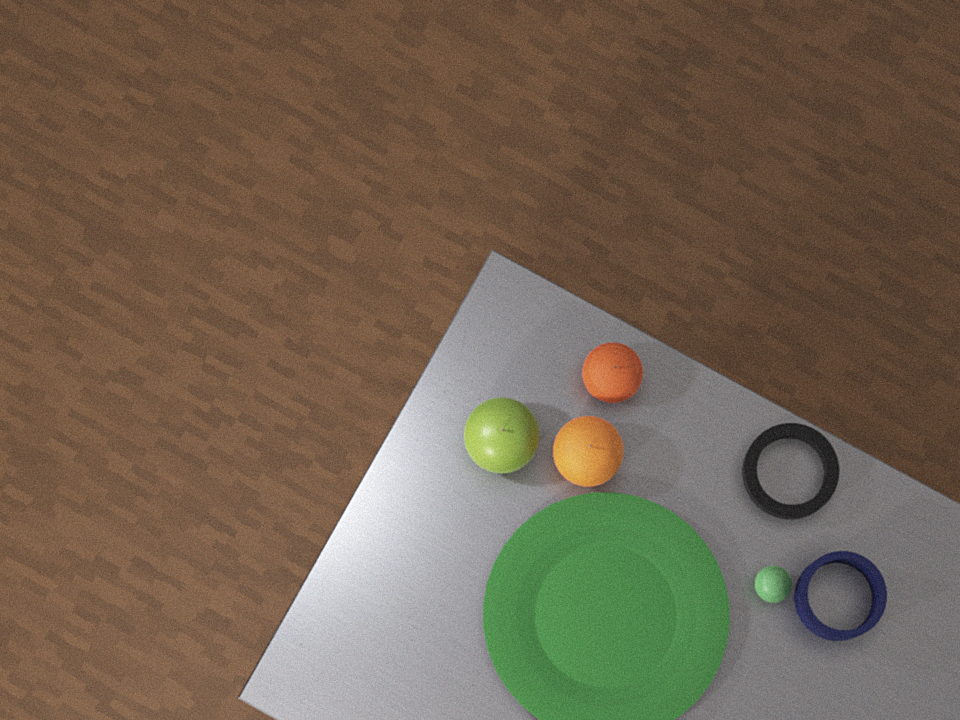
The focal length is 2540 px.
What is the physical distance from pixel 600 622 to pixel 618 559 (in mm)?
71

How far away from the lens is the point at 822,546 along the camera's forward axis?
2758 millimetres

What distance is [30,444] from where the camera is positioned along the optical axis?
3.521 m

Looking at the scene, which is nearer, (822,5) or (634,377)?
(634,377)

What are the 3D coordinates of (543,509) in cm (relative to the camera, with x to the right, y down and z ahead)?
(6.9, 16.2, 274.7)

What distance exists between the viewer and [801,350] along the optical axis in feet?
11.647

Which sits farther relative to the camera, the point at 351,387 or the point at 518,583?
the point at 351,387

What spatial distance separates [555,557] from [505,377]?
8.11 inches

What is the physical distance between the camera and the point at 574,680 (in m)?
2.727

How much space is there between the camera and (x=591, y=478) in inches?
106.86

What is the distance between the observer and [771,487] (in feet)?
9.084

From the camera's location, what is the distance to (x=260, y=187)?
358.6 cm

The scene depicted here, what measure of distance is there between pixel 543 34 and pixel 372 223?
1.208ft

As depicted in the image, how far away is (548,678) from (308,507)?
2.806ft

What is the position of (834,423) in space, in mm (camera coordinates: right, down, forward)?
(493, 88, 3532)

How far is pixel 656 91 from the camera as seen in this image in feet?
11.857

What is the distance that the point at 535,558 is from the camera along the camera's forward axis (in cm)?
274.4

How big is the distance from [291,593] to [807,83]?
1027 mm

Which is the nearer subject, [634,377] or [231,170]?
[634,377]

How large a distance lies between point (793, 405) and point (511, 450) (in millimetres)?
926

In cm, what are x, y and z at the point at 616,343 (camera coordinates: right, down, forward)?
(14.8, -1.8, 275.0)
